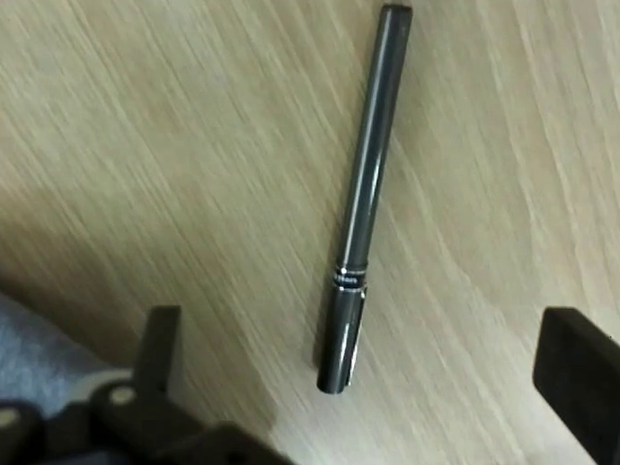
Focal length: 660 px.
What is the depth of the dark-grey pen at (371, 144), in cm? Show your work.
Physical size ≈ 13.3 cm
Edges: (331, 393), (394, 4)
Size in pixels = √((394 − 331)² + (393 − 4)²) = 394 px
Depth = focal length × physical size / size in pixels = 660 × 13.3 / 394 = 22.3 cm
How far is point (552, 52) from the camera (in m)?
0.200
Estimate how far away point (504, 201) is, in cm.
22.0
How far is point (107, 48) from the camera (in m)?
0.202
